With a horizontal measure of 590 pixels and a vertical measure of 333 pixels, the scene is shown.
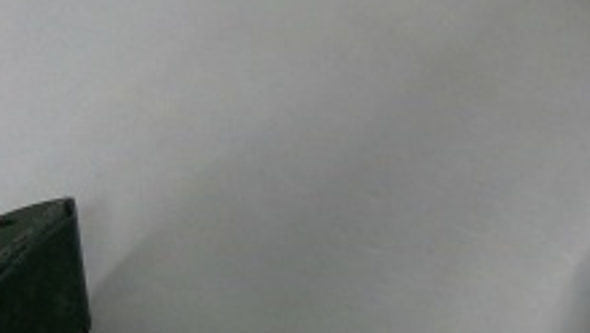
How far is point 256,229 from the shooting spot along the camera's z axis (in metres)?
0.104

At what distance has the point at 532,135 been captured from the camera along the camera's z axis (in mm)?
111

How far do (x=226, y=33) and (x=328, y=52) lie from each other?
2.2 centimetres

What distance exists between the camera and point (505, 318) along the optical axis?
0.314ft

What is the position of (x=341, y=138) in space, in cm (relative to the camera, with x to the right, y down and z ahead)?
(0.9, -0.5, 11.2)

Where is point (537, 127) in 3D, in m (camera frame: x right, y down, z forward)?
(0.048, -0.008, 0.112)

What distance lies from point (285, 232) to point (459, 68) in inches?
1.96

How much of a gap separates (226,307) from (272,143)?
0.105 ft

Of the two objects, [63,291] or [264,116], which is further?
[264,116]

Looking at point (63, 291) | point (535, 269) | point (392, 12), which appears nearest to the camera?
point (63, 291)

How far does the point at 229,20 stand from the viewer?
125 mm

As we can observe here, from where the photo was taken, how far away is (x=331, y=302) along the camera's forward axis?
0.321ft

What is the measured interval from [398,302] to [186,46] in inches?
2.64

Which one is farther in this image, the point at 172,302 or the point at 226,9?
the point at 226,9

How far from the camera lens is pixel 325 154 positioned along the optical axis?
0.110 meters

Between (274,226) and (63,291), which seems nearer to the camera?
(63,291)

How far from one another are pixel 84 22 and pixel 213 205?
5.2 centimetres

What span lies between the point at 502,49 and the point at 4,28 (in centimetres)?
10.6

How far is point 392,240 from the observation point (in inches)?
4.03

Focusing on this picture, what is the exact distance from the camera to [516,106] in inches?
4.49

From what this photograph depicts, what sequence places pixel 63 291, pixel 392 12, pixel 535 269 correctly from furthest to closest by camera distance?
pixel 392 12 → pixel 535 269 → pixel 63 291

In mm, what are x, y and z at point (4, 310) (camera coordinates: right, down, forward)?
(-32, 16, 65)

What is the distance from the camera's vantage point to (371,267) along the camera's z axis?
0.329 feet
